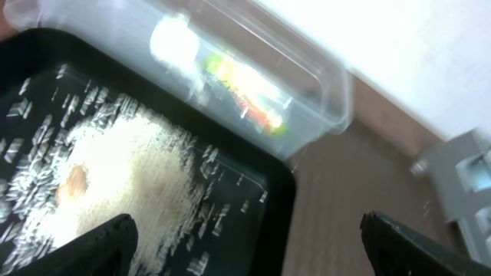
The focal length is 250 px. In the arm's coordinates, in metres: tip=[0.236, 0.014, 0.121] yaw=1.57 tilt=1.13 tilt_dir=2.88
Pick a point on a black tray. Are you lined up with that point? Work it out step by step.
Black tray: pixel (41, 49)
Where the gripper would land, going straight down: (162, 268)
Error right in the image ≈ -0.142 m
Error up in the image ≈ 0.161 m
Image right, in the arm's axes = (cos(yaw), sin(yaw)) = (cos(1.57), sin(1.57)) = (0.001, 1.000)
Image up, in the arm's axes = (-sin(yaw), cos(yaw)) = (-1.000, 0.001)
Move = error right × image right + error up × image up = -0.142 × (0.001, 1.000) + 0.161 × (-1.000, 0.001) = (-0.161, -0.142) m
Target = tip + move = (0.236, 0.014) + (-0.161, -0.142) = (0.075, -0.128) m
Length of the move = √((-0.161)² + (-0.142)²) = 0.215 m
Lined up (within 0.02 m)? 0.215 ≥ 0.02, so no
